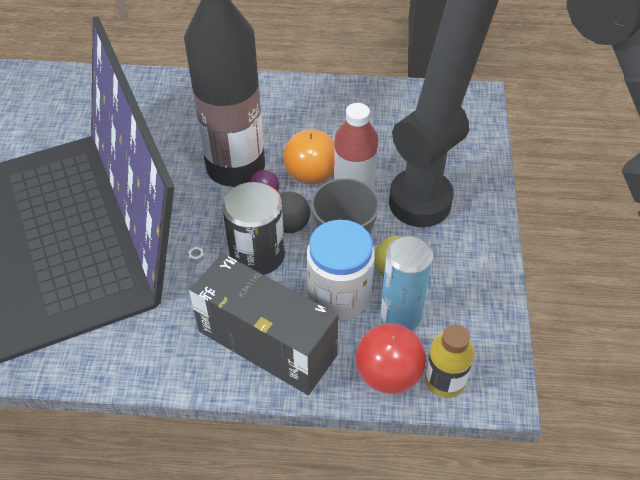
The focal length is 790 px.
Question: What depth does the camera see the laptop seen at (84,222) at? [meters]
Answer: 1.085 m

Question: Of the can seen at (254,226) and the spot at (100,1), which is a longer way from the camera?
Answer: the spot at (100,1)

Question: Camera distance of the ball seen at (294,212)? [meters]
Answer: 1.047 m

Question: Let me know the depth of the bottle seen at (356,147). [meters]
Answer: 1.025 m

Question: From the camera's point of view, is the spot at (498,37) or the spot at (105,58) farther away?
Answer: the spot at (498,37)

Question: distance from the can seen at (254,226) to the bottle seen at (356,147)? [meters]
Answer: 0.177 m

